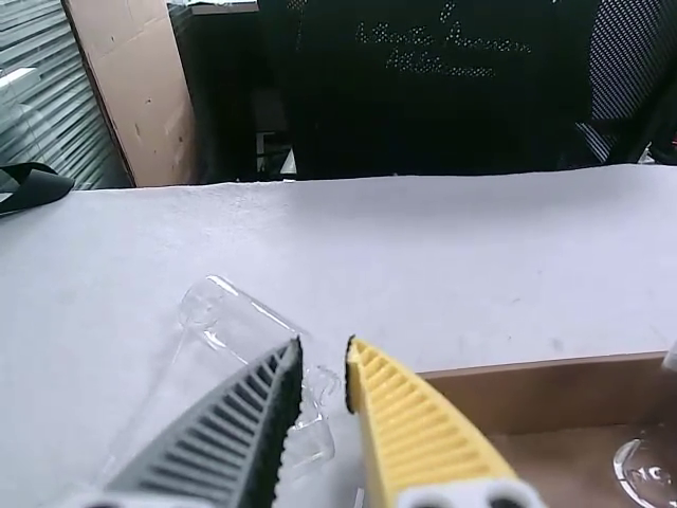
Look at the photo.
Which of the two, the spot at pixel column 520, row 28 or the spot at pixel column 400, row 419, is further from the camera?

the spot at pixel column 520, row 28

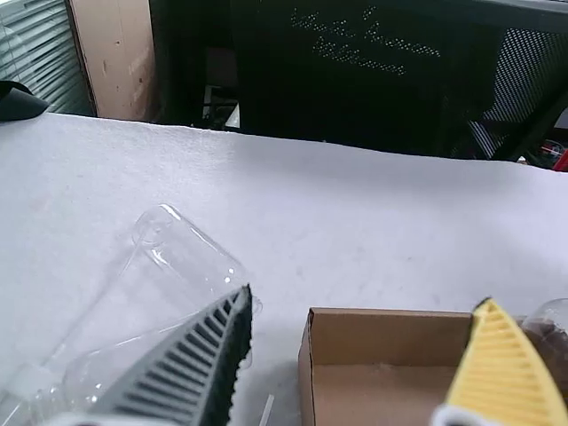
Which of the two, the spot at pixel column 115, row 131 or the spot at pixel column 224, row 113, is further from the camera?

the spot at pixel column 224, row 113

